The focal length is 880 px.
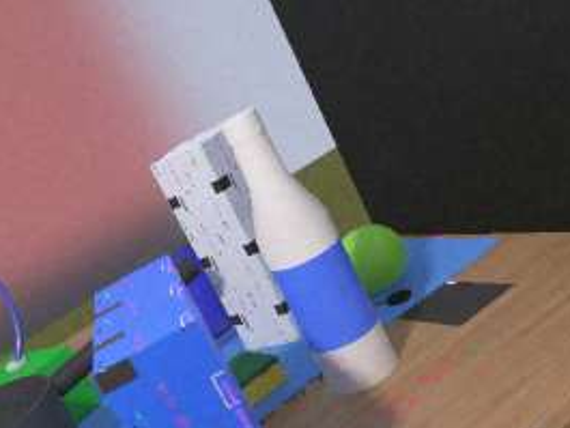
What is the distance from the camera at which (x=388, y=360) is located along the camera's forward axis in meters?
0.694

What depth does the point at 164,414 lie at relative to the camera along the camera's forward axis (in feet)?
1.463

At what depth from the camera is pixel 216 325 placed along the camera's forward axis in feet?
3.152

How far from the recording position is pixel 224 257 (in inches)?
33.17

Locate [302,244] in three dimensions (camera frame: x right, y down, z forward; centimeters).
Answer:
(1.2, 2.3, 66.0)

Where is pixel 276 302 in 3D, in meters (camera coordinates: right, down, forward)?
(-0.009, 0.085, 0.837)

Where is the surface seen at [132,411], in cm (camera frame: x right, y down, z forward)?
(-7.9, 10.2, 44.2)

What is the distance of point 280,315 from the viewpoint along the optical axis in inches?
33.13

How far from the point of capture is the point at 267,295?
83.9cm

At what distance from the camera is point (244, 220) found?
823 millimetres

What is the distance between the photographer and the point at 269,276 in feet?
2.731

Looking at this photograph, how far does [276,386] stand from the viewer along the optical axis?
75.8 cm
